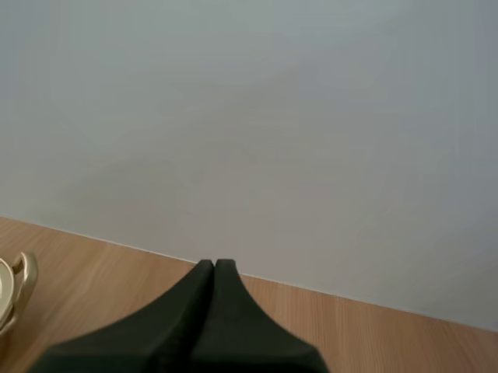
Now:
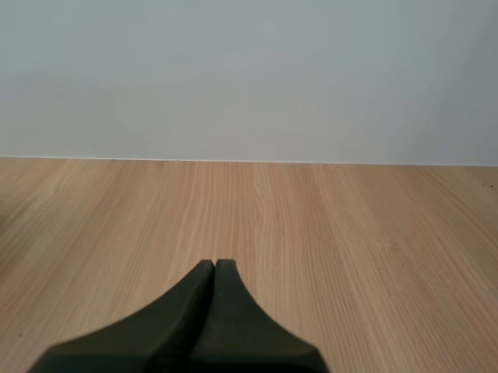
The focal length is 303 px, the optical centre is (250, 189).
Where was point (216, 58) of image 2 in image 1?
[262, 196]
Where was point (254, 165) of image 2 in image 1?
[279, 285]
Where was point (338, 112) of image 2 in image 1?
[371, 259]
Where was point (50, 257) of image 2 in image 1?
out of view
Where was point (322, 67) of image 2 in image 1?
[362, 222]
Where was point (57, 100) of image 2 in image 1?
[110, 197]
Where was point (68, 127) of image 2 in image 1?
[115, 219]
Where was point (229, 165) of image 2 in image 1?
[255, 280]
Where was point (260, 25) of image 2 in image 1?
[309, 179]
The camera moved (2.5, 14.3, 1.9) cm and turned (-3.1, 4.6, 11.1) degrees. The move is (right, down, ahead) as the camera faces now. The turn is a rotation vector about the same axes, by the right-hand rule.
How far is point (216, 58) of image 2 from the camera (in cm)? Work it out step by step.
Same point in image 1: (262, 196)
Lens distortion: small
With the camera's turn undone = (262, 196) rotated by (3.1, -4.6, -11.1) degrees = (237, 180)
Parallax in y = 180 - 58 = 122 px
Pixels from centre = 180 - 189 = -9 px
Depth = (focal length · move down - pixels from centre · move ahead) / parallax = (303 · 14.3 - (-9) · 1.9) / 122 = (4332.9 - (-17.1)) / 122 = 4350 / 122 = 35.7 cm
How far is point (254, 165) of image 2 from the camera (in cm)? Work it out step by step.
Same point in image 1: (279, 285)
Lens distortion: small
With the camera's turn undone = (279, 285) rotated by (3.1, -4.6, -11.1) degrees = (270, 262)
Parallax in y = 262 - 165 = 97 px
Pixels from centre = 262 - 189 = 73 px
Depth = (focal length · move down - pixels from centre · move ahead) / parallax = (303 · 14.3 - 73 · 1.9) / 97 = (4332.9 - 138.7) / 97 = 4194.2 / 97 = 43.2 cm
